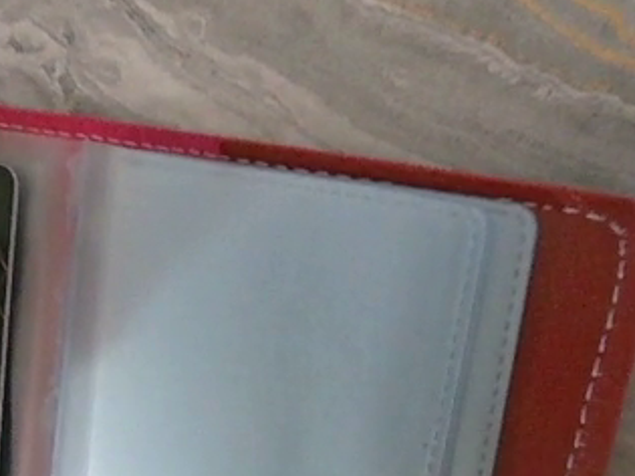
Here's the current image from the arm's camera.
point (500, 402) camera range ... 10.4 cm
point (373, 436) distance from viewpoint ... 10.9 cm
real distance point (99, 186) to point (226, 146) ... 2.2 cm
